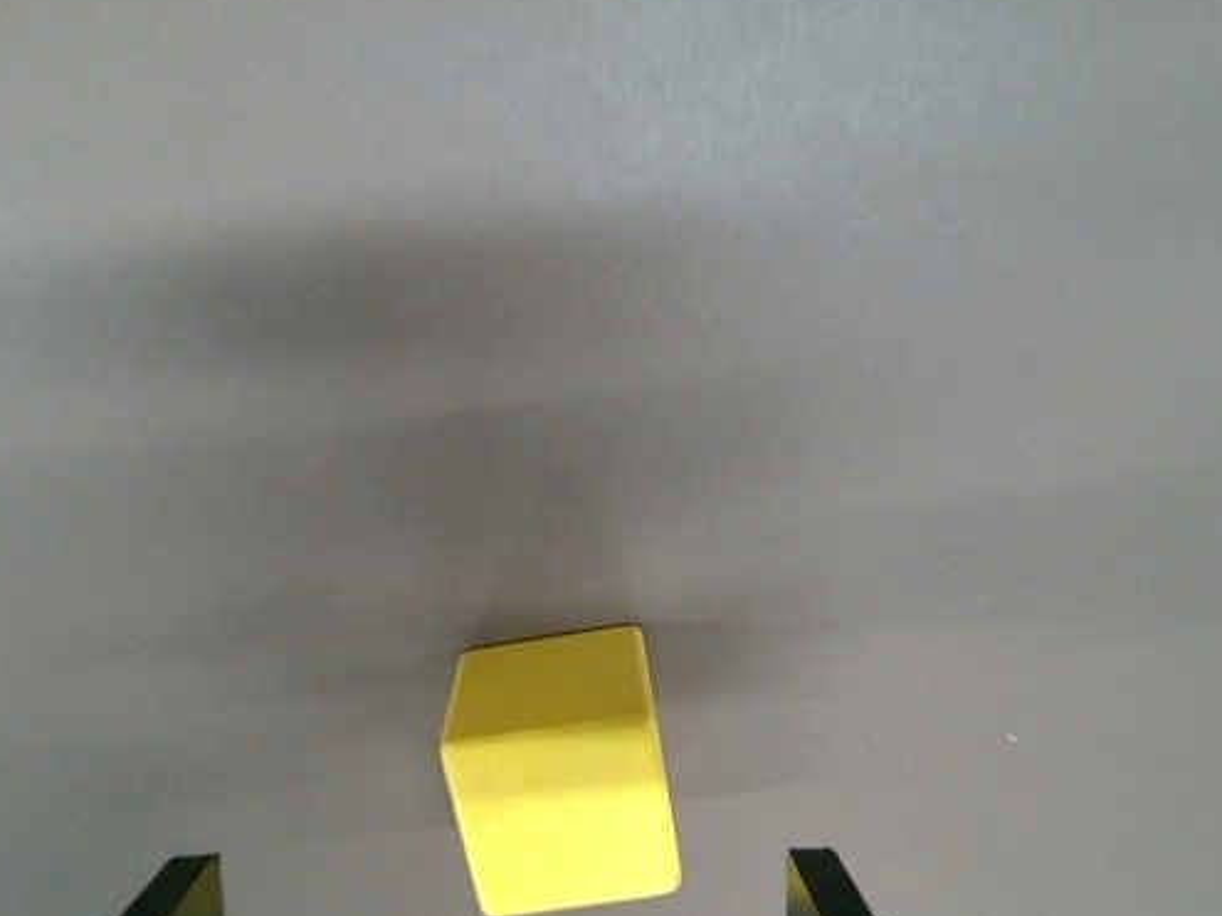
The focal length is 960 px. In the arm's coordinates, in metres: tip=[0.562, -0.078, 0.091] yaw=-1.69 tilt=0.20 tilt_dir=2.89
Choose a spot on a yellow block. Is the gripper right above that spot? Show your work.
Yellow block: pixel (559, 771)
Going straight down, the gripper lands at: (530, 660)
Error right in the picture ≈ 0.008 m
Error up in the picture ≈ -0.015 m
Picture right, in the arm's axes = (cos(yaw), sin(yaw)) = (cos(-1.69), sin(-1.69)) = (-0.119, -0.993)
Picture up, in the arm's axes = (-sin(yaw), cos(yaw)) = (0.993, -0.119)
Move = error right × picture right + error up × picture up = 0.008 × (-0.119, -0.993) + (-0.015) × (0.993, -0.119) = (-0.016, -0.006) m
Target = tip + move = (0.562, -0.078) + (-0.016, -0.006) = (0.546, -0.084) m
Distance to move = √((-0.016)² + (-0.006)²) = 0.017 m
Lined up (within 0.02 m)? 0.017 < 0.02, so yes
